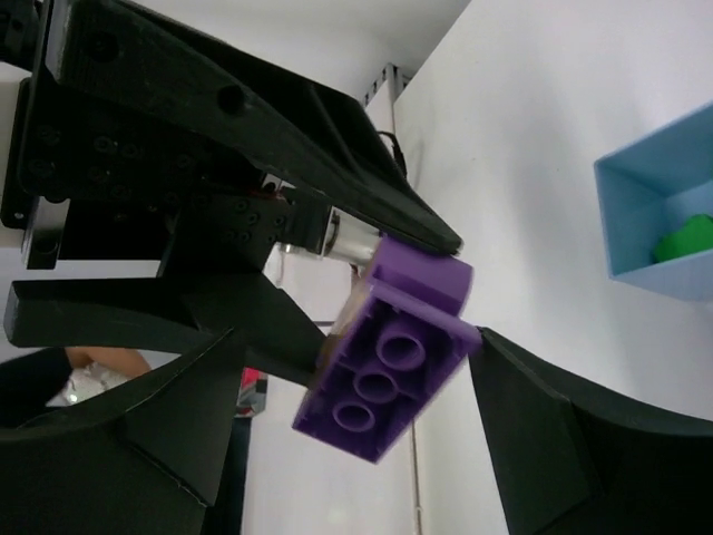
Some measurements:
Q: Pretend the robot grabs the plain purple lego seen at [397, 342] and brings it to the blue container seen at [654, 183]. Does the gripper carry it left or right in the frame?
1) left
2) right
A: 2
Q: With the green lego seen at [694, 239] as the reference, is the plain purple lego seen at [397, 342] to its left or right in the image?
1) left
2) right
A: 1
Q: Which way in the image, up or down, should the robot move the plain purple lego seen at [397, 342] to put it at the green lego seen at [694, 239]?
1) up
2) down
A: 1
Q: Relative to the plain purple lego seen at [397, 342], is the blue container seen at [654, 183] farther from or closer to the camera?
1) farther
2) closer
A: 1
